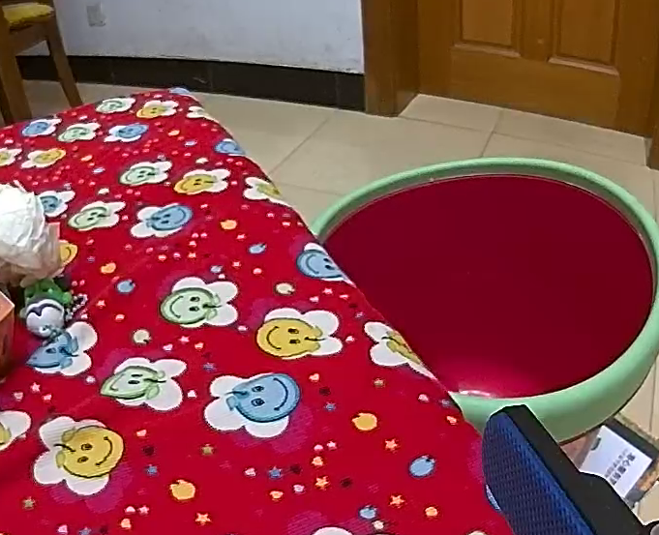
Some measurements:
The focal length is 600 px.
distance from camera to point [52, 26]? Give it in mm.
~1663 millimetres
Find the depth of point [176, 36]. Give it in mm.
~1973 millimetres
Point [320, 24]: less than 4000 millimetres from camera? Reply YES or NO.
YES
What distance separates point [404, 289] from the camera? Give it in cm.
~50.5 centimetres
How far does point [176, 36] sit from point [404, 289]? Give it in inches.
~70.7 inches
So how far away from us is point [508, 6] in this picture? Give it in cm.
~163.3 centimetres
